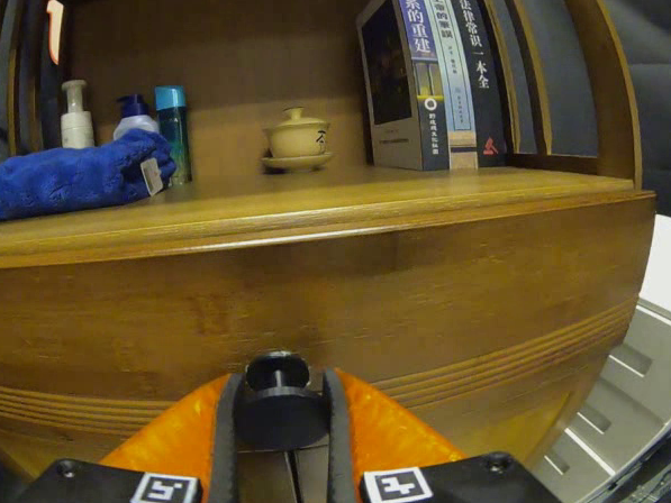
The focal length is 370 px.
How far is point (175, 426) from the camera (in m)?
0.096
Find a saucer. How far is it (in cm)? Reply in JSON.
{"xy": [300, 162], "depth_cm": 43.0}
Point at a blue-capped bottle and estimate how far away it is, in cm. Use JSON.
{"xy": [170, 103], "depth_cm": 42.9}
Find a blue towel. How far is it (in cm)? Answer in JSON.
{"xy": [51, 182], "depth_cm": 25.4}
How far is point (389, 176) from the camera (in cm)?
29.5
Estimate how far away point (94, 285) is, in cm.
15.1
